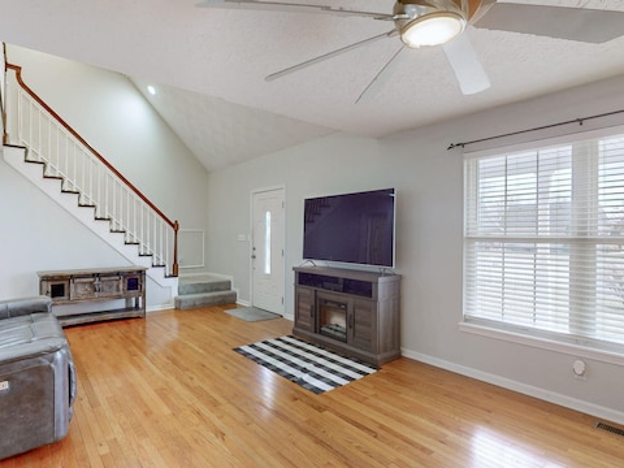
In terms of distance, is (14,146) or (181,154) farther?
(181,154)

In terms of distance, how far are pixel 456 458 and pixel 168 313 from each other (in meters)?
4.54

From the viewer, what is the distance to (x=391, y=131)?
392 cm

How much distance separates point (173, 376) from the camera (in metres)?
3.10

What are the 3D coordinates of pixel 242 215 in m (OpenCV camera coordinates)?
(-1.30, -0.35, 6.36)

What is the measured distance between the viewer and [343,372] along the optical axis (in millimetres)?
3347

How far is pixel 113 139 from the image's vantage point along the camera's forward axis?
6.26 m

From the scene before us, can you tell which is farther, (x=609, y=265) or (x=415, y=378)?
(x=415, y=378)

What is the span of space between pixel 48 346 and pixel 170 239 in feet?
15.5

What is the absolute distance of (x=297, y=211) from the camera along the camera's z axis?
523 centimetres

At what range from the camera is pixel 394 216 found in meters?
3.66

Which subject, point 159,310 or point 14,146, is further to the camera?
point 159,310

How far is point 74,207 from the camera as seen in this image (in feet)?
16.1

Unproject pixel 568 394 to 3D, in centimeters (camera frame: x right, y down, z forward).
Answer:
(197, 124, 286)

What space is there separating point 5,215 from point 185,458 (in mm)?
4473

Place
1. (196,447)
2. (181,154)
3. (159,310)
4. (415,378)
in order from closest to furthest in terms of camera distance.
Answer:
1. (196,447)
2. (415,378)
3. (159,310)
4. (181,154)

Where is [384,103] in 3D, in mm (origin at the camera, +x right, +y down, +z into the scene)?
(610, -1124, 3057)

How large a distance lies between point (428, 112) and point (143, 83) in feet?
17.6

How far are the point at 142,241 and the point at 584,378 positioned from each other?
19.6 feet

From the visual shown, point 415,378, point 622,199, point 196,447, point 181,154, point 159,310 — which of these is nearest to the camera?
point 196,447

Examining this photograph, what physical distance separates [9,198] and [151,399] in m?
3.82

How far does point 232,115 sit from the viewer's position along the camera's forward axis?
17.5 feet

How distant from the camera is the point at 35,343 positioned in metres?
2.04
